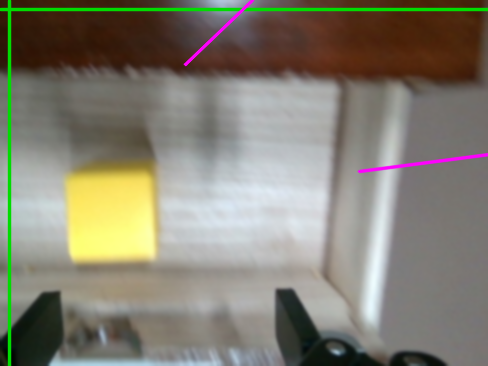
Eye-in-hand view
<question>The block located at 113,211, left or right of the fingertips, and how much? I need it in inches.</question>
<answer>The lateral offset of the block located at 113,211 from the gripper fingertips is 1.2 inches left.</answer>
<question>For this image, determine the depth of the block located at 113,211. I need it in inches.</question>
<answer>Along the camera's viewing axis, the block located at 113,211 is 7.5 inches out.</answer>
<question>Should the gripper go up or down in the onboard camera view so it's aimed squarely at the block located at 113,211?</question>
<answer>For the fingers to point right at the block located at 113,211, the wrist-cam view says move up.</answer>
